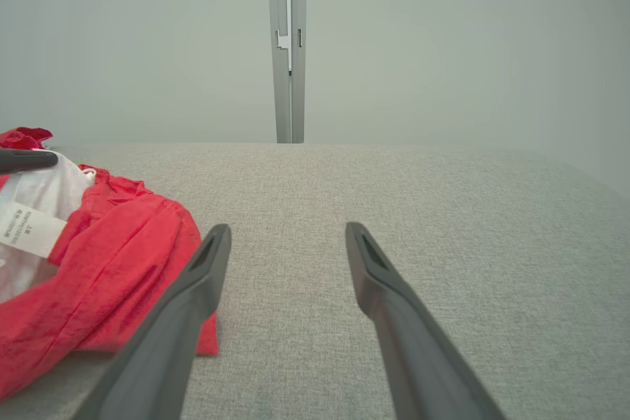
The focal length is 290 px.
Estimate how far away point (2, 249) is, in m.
0.144
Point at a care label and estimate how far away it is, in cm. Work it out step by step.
Position in the image: (29, 231)
Endpoints: (21, 249), (36, 210)
Span in pixels = √((36 - 21)² + (249 - 210)²) = 42 px
Physical span ≈ 2.2 cm
Depth = focal length · physical span / span in pixels = 290 · 2.2 / 42 = 15.2 cm
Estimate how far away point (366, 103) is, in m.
0.652
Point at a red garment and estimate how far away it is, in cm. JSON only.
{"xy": [128, 242], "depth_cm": 16.5}
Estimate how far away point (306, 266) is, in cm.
23.0
